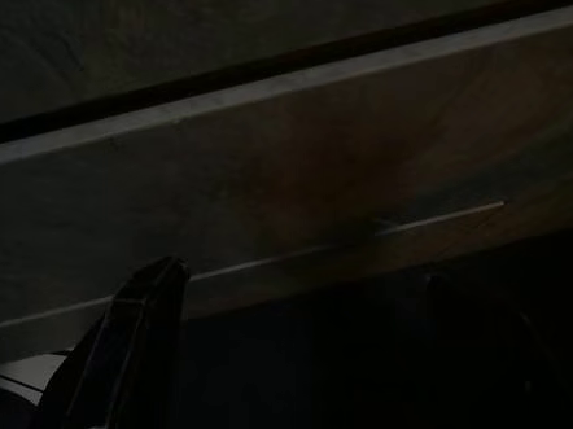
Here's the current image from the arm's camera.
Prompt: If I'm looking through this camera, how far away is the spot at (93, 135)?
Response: approx. 5.8 in

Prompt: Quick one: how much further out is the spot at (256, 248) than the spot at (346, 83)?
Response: approx. 4.0 in

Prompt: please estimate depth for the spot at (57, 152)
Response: approx. 5.9 in

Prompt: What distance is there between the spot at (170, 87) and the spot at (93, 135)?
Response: approx. 1.1 in

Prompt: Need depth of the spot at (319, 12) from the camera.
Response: approx. 4.8 in

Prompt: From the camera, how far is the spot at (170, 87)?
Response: approx. 5.4 in

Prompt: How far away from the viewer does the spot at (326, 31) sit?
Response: approx. 5.1 in

